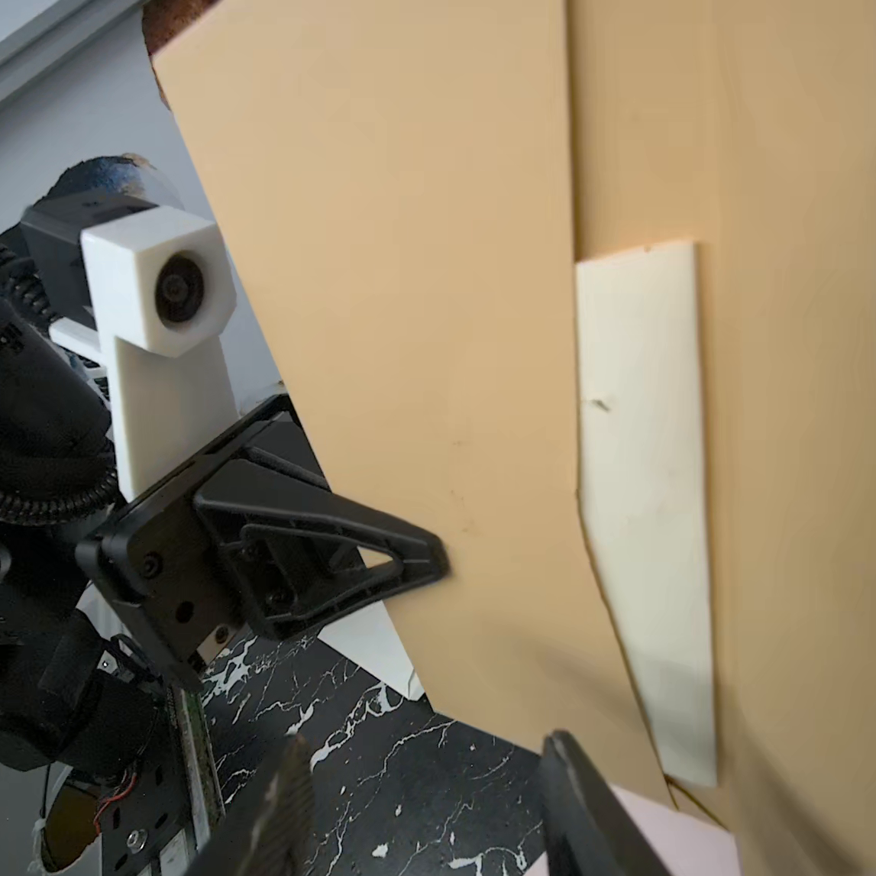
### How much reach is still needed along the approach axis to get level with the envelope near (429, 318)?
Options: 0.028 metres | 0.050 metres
0.050 metres

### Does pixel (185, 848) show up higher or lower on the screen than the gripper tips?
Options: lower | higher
lower

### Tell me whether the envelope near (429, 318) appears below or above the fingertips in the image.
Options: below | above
above

